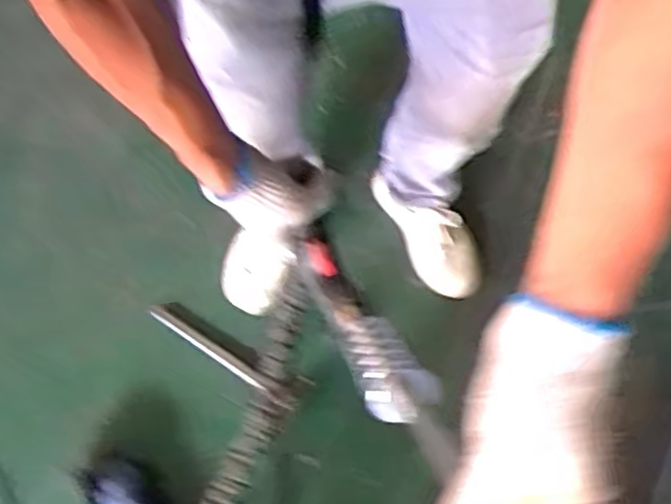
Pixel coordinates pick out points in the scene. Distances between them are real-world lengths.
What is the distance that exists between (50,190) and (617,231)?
1.413 meters

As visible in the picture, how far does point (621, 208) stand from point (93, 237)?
4.169 ft

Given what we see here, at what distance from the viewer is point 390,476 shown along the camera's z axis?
1282 millimetres

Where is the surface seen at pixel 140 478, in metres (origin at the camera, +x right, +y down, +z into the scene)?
(-0.325, 0.379, 1.177)

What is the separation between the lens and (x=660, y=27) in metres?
0.340

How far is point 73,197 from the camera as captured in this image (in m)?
1.558

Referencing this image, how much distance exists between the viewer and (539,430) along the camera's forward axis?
13.31 inches

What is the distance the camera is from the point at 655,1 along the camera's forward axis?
0.344 m

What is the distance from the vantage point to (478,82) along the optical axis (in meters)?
0.790

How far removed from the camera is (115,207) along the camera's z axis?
1587 mm

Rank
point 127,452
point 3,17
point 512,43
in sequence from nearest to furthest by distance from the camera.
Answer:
point 512,43, point 127,452, point 3,17

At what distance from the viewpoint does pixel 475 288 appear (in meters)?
1.258

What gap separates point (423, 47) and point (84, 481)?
820 millimetres

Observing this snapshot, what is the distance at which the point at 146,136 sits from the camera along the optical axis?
4.591 feet

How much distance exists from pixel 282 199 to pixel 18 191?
3.326 ft

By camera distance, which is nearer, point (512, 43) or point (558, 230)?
point (558, 230)

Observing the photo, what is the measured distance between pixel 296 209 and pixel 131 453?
2.460 feet

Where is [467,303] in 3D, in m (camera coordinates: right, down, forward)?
(0.238, 0.093, 1.275)

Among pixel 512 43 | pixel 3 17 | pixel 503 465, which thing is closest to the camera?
pixel 503 465

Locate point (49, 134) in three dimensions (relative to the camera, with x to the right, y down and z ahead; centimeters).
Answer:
(-50.7, -20.8, 126.4)

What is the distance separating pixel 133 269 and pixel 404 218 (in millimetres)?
539

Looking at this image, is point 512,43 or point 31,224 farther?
point 31,224
